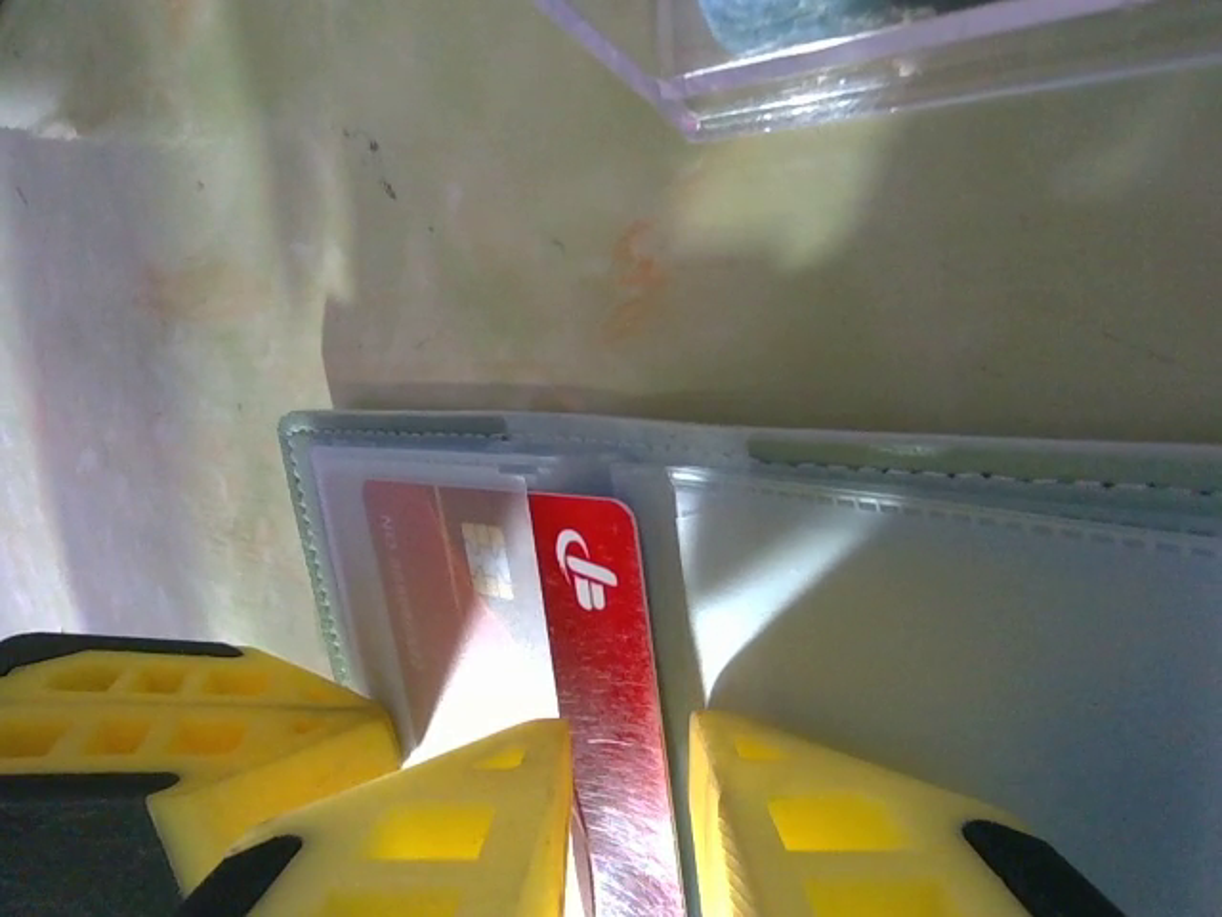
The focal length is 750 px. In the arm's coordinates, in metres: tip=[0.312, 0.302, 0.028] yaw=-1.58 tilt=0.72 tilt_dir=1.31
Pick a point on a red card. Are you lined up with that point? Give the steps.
Red card: at (587, 549)
Spot straight below the gripper: (657, 730)
Gap right in the image ≈ -0.009 m
Gap up in the image ≈ 0.024 m
Image right, in the arm's axes = (cos(yaw), sin(yaw)) = (cos(-1.58), sin(-1.58)) = (-0.009, -1.000)
Image up, in the arm's axes = (-sin(yaw), cos(yaw)) = (1.000, -0.009)
Move = gap right * image right + gap up * image up = -0.009 * (-0.009, -1.000) + 0.024 * (1.000, -0.009) = (0.024, 0.009) m
Goal = tip + move = (0.312, 0.302) + (0.024, 0.009) = (0.336, 0.311) m
Length of the move = sqrt(0.024^2 + 0.009^2) = 0.026 m
Lined up (within 0.02 m)? 0.026 >= 0.02, so no
